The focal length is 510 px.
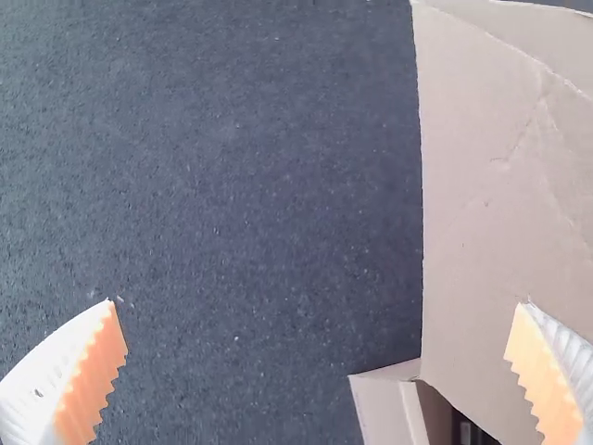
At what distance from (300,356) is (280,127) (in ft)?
0.410

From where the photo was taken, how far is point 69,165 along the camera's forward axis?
25.4 centimetres

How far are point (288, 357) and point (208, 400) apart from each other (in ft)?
0.154

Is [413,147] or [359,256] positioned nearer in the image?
[359,256]

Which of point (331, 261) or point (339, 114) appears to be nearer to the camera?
point (331, 261)

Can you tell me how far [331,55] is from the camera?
0.300 m

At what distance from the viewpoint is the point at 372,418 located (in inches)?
8.73

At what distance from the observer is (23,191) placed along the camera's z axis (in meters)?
0.246

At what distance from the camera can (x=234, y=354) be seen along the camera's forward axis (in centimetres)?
24.5

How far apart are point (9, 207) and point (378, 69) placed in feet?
0.784

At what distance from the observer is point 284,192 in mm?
271

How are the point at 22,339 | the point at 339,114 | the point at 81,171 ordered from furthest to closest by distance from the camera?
the point at 339,114, the point at 81,171, the point at 22,339

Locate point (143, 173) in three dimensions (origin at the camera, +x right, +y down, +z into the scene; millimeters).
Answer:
(-95, -31, 261)

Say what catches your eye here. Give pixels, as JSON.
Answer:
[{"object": "lid", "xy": [500, 185]}]

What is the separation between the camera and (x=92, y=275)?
0.242 metres

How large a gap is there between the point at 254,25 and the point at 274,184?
10.9 centimetres

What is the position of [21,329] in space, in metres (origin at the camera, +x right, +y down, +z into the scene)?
(-0.161, 0.053, 0.227)

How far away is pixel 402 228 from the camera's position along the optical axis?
10.94 inches
